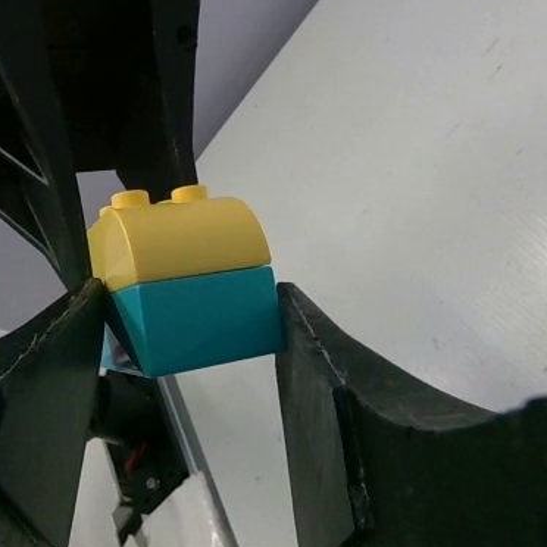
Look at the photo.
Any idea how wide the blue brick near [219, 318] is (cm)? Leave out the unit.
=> 1.9
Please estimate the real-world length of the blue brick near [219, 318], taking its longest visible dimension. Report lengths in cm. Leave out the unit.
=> 3.3
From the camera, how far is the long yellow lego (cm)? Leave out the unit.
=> 12.7
